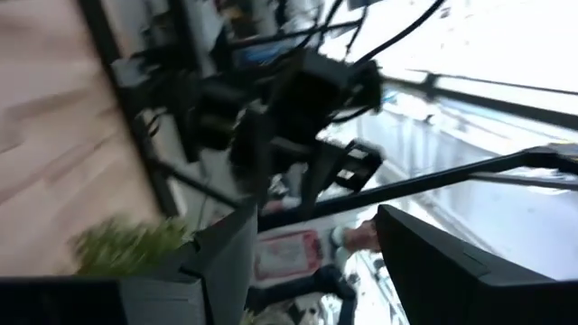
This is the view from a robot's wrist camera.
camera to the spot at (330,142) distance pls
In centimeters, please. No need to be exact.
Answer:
About 27cm
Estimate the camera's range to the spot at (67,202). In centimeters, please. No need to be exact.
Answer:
About 39cm
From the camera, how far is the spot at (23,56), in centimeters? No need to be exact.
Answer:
About 37cm
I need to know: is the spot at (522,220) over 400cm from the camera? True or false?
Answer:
False
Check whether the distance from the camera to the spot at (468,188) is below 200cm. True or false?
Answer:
False
